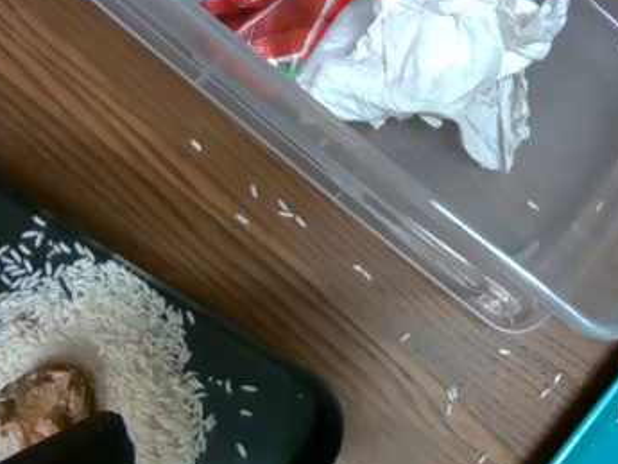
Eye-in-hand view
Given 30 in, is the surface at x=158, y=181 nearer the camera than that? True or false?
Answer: True.
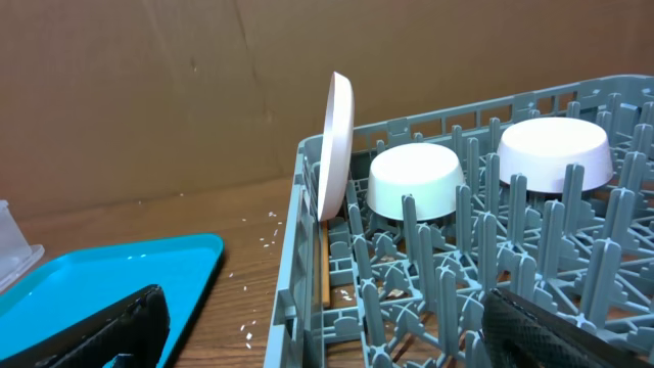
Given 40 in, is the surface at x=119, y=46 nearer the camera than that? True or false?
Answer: True.
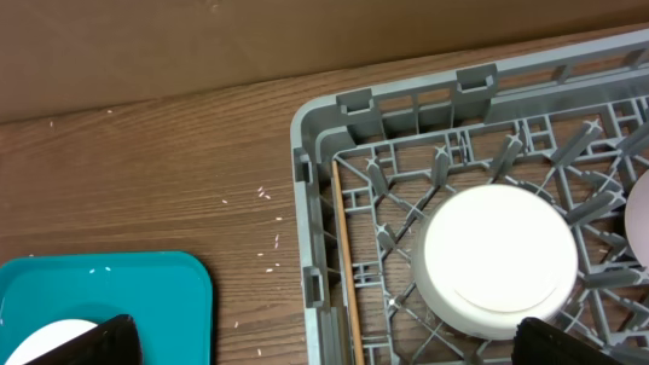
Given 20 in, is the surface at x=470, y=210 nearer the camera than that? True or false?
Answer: True.
